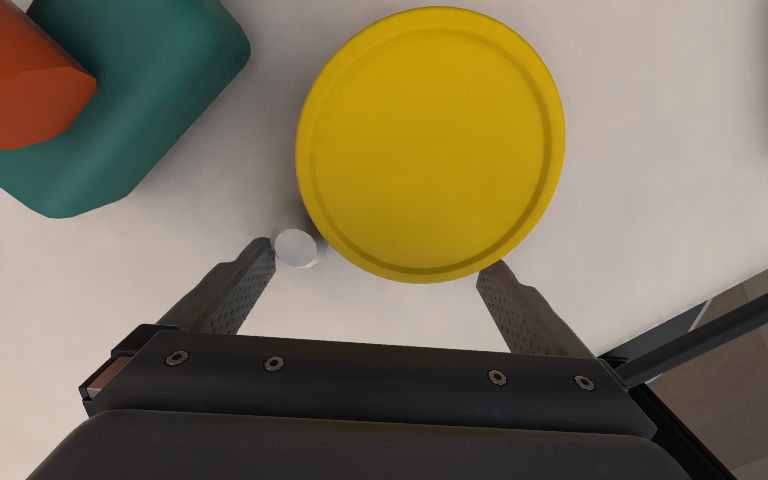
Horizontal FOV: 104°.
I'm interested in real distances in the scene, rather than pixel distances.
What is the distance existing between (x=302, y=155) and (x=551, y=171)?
0.087 m

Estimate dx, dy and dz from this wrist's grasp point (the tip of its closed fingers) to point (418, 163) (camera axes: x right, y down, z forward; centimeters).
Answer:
(1.5, -4.0, -5.7)

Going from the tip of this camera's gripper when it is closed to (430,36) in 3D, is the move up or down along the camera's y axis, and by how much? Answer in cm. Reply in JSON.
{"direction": "up", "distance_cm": 7.4}

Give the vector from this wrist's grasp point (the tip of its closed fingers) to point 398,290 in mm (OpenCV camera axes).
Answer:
(12, 19, 28)

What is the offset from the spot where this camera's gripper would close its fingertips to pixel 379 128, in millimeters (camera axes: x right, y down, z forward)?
(1, -50, -62)

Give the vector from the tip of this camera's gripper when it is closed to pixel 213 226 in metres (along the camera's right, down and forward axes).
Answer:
(-0.095, -0.020, 0.008)

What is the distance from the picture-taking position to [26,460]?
0.834ft

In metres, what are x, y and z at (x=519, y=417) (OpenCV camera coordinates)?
(0.027, 0.036, 0.060)

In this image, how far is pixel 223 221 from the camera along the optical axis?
6.72 inches

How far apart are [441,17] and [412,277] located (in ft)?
0.288

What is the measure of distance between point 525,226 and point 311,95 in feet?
0.292

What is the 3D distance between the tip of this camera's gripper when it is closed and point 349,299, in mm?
44

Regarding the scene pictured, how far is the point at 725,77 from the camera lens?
145 millimetres

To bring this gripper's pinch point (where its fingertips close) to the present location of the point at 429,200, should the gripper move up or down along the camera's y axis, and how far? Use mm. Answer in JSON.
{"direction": "up", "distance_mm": 27}

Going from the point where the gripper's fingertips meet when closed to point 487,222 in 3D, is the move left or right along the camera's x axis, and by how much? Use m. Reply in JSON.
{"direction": "right", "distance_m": 0.042}

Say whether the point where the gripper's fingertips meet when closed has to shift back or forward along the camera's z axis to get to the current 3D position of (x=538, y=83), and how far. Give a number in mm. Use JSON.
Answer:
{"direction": "back", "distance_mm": 68}

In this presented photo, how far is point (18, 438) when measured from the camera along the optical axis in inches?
9.56

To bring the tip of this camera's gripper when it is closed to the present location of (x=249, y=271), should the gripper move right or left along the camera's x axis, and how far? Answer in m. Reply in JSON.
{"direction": "left", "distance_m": 0.054}

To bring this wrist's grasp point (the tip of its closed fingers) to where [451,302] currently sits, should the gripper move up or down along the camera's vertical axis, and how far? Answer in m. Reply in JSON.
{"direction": "down", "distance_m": 0.028}

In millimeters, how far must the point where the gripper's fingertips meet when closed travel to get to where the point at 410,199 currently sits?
60
